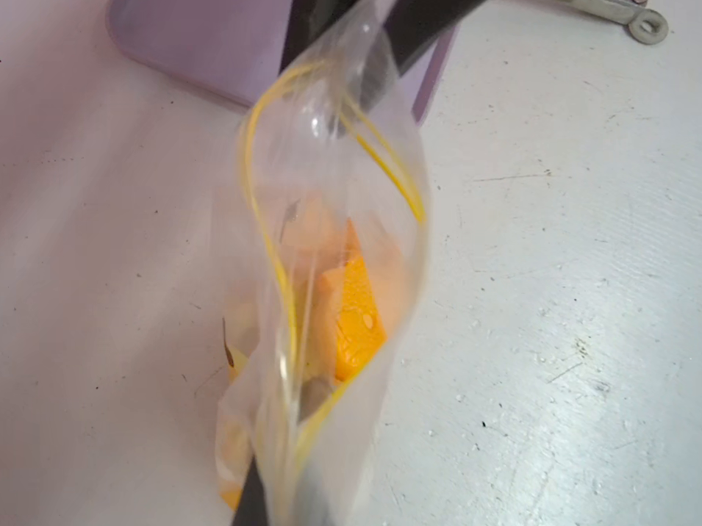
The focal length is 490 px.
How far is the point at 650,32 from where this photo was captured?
0.341 m

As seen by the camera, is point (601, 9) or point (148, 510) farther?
point (601, 9)

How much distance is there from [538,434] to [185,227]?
8.10 inches

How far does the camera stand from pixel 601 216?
30.3cm

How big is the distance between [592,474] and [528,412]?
3.5 cm

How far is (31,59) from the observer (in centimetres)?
29.0

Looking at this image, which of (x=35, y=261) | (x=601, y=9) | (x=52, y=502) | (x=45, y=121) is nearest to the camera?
(x=52, y=502)

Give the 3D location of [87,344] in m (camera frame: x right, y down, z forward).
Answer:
(-0.140, 0.040, 0.249)

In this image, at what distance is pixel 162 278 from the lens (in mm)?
263

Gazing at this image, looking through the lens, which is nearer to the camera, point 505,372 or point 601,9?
point 505,372

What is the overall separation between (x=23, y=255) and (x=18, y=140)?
7.3 cm

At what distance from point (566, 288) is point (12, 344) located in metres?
0.297

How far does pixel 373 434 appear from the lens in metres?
0.256

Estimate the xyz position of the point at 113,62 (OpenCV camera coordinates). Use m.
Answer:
(-0.158, -0.125, 0.296)

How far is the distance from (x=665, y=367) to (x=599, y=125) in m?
0.132

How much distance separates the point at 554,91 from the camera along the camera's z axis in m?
0.324

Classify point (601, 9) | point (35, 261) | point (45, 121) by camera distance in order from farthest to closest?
point (601, 9) > point (45, 121) > point (35, 261)

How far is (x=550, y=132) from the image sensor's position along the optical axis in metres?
0.316

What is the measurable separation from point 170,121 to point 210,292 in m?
0.107

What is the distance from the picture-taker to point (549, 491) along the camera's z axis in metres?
0.261

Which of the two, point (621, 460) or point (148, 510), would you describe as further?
point (621, 460)

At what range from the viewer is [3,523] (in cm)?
22.5

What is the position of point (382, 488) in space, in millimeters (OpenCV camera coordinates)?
(12, 97, 251)
